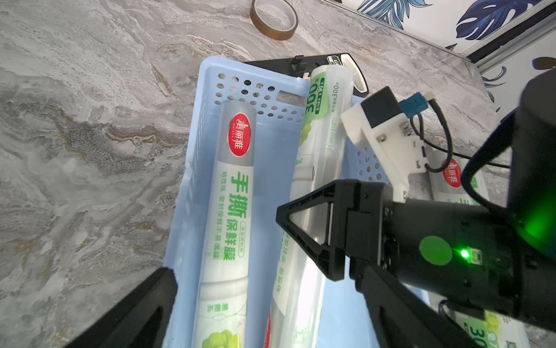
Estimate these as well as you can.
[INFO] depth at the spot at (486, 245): 0.120 meters
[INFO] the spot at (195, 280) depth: 0.214 meters
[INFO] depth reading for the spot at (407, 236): 0.136 meters
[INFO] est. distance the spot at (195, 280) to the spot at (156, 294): 0.149 meters
